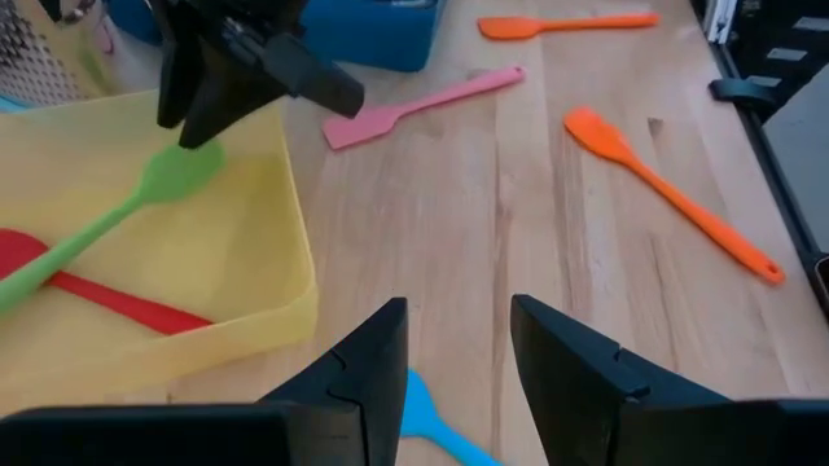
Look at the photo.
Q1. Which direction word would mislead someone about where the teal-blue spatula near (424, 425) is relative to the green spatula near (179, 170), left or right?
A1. Left

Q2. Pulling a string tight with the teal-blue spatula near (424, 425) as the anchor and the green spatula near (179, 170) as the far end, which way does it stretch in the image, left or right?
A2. Left

